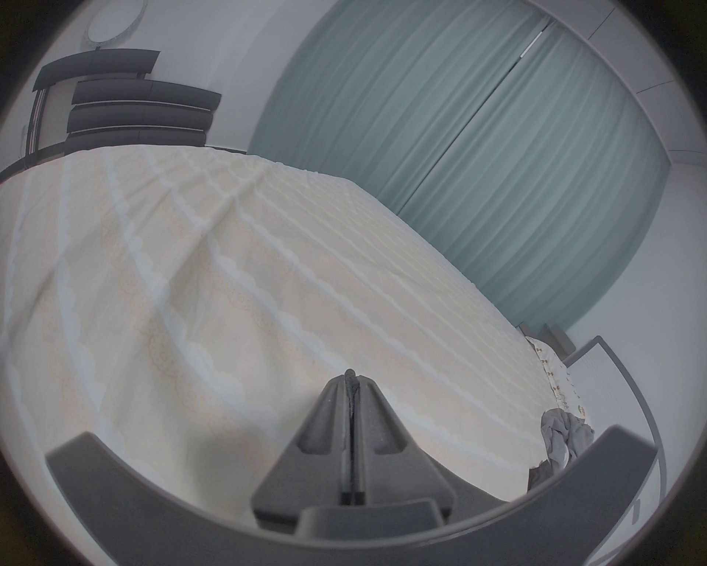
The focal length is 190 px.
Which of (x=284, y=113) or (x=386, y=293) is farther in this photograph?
(x=284, y=113)

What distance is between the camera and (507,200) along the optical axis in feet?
3.123

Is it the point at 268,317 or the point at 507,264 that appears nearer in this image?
the point at 268,317

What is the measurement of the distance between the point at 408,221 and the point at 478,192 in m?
0.508

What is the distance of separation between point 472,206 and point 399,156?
0.578 m

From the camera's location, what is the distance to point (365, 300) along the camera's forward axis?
0.255 metres

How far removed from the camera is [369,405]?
72 mm

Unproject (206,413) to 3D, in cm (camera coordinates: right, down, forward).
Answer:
(-8.6, 7.7, 8.1)

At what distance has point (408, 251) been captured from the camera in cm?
58.0

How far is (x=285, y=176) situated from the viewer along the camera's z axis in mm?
471

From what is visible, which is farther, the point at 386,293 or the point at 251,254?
the point at 386,293

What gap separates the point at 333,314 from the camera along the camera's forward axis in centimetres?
20.3

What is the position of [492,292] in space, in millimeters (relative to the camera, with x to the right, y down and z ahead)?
(1015, 66, 1197)

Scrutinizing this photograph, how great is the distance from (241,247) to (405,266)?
36.5cm

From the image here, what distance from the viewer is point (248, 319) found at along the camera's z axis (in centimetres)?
14.1

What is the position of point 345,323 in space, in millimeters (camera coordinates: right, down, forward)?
(-7, 44, 204)

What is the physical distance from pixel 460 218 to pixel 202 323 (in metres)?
1.362

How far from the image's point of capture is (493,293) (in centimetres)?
119.7

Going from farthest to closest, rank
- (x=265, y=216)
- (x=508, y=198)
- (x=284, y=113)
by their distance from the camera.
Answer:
1. (x=284, y=113)
2. (x=508, y=198)
3. (x=265, y=216)

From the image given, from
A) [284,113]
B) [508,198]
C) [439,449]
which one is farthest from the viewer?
[284,113]

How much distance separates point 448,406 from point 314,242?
29.4 centimetres

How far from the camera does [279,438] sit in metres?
0.095

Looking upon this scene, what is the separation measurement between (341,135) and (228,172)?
4.214 ft
